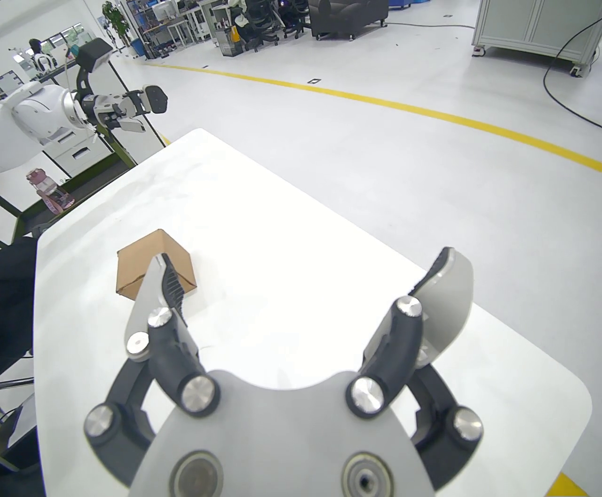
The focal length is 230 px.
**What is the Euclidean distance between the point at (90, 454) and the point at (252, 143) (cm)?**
~185.8 centimeters

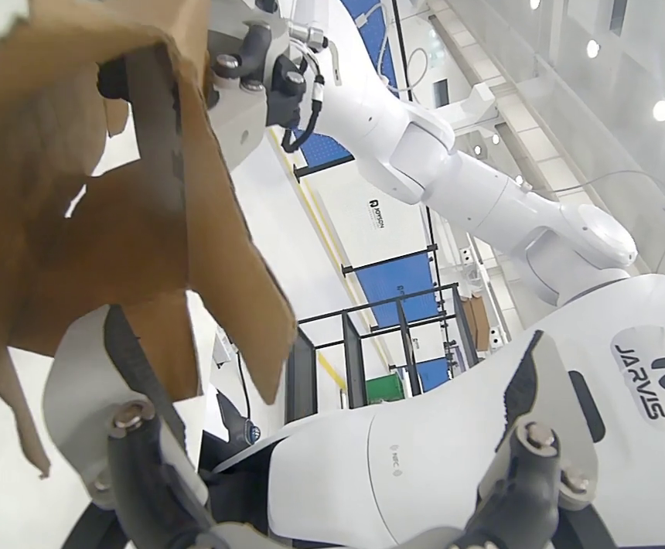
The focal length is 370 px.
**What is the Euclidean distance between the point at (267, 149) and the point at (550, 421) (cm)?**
~315.3 centimeters

